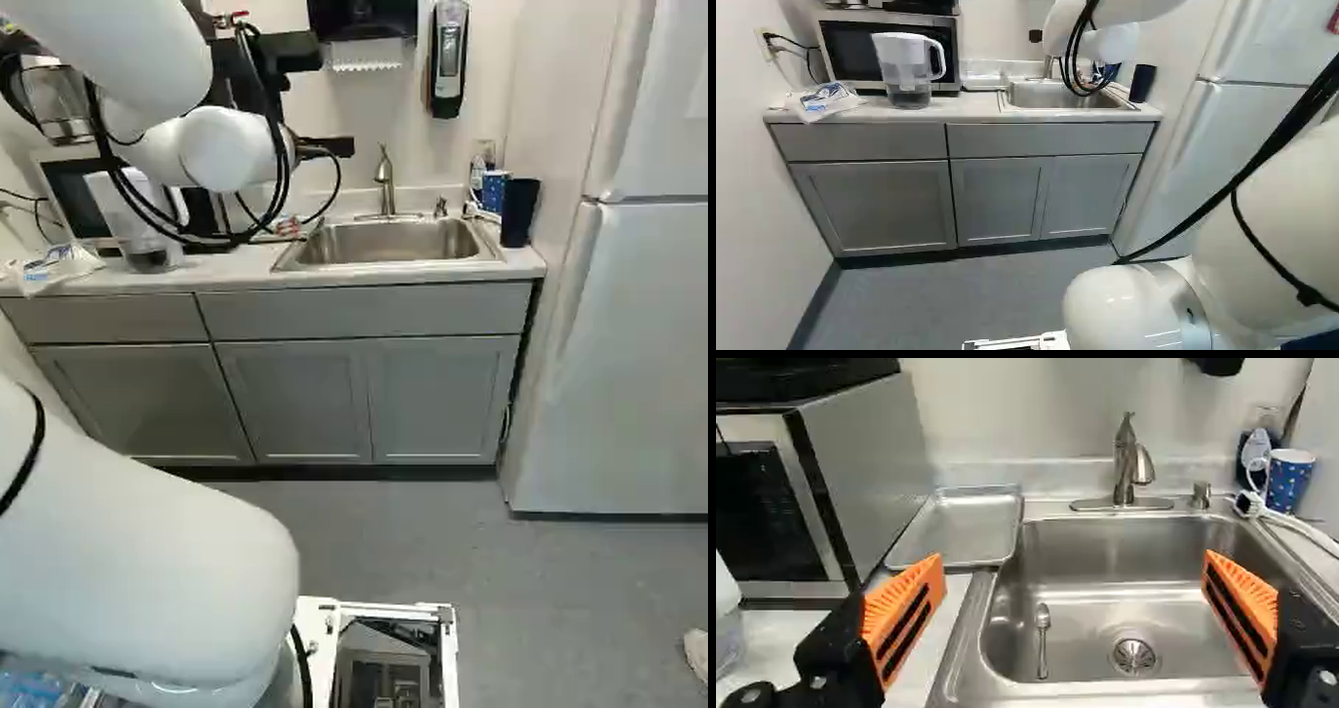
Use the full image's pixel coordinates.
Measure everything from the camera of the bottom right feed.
How long is it, the spotted cup at (1288, 480) (millimeters)? Leave out the unit.
=> 149
Tell me which of the spotted cup at (1288, 480) and the sink at (1093, 702) is more distant from the lens.
=> spotted cup
How far is the sink at (1093, 702) located from the spotted cup at (1288, 480) (millimeters)? Leave out the unit.
=> 630
